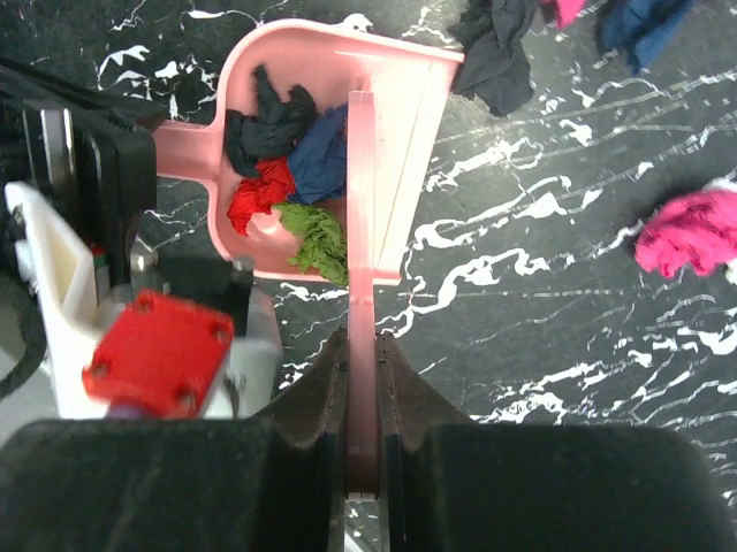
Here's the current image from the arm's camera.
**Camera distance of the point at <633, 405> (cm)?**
roughly 37.2cm

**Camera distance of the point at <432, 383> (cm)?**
roughly 36.7cm

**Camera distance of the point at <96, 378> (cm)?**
roughly 7.2cm

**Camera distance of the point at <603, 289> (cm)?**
roughly 31.9cm

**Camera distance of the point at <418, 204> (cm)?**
roughly 29.3cm

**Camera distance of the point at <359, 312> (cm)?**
roughly 12.4cm

